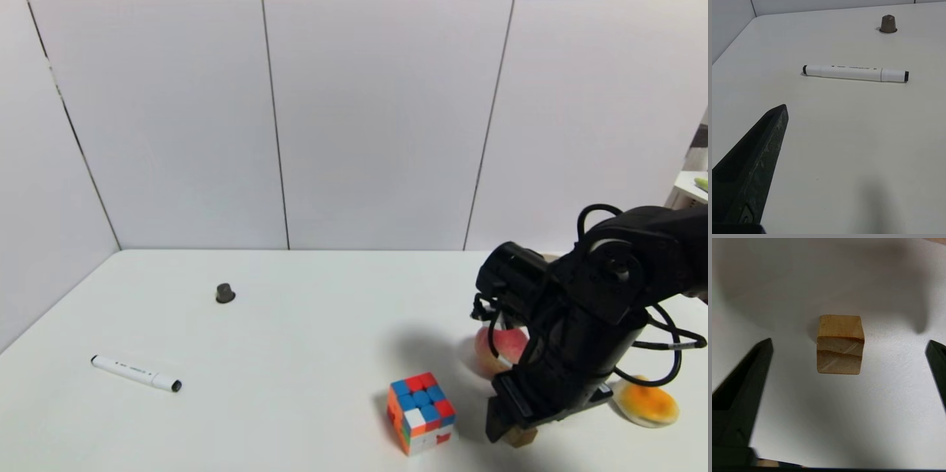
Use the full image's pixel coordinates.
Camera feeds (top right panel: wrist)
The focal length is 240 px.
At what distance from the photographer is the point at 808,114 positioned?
33.2cm

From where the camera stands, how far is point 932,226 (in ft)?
0.67

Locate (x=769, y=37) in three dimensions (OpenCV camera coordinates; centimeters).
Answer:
(-13.1, -17.9, 54.5)

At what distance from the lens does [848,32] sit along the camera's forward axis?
51.2 centimetres

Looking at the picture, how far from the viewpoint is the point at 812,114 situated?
332 millimetres

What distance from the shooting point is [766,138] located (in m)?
0.10

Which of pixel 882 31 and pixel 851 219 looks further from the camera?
pixel 882 31

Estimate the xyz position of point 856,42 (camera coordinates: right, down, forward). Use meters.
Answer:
(0.056, -0.151, 0.474)

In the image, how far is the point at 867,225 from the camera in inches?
8.41

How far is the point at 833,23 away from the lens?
1.825 feet

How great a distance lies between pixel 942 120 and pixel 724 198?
27.5 centimetres

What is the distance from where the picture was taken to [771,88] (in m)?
0.39

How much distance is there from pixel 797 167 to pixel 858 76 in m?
0.18

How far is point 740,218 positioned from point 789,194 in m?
0.17

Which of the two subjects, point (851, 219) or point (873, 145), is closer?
point (851, 219)

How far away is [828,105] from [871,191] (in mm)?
145

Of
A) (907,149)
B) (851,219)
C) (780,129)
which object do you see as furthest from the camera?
(907,149)
